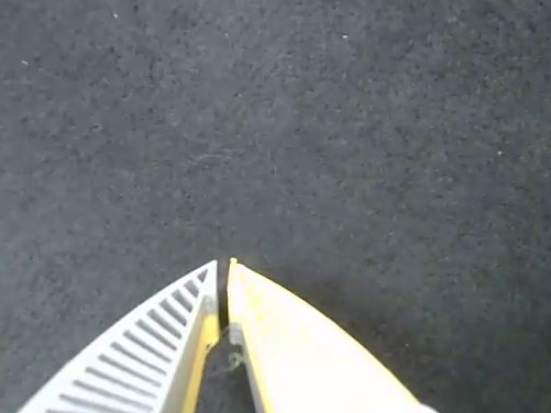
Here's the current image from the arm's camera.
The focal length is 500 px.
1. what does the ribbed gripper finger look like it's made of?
It looks like molded or 3D-printed plastic.
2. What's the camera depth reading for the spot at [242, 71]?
The image puts the spot at [242, 71] at a depth of 155 millimeters.
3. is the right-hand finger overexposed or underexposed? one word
Overexposed
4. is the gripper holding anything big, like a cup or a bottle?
No, nothing like that.
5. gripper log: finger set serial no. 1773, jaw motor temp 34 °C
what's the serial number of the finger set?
It's 1773.
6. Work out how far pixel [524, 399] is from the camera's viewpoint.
From the look of it, pixel [524, 399] is 146 millimeters from the camera.
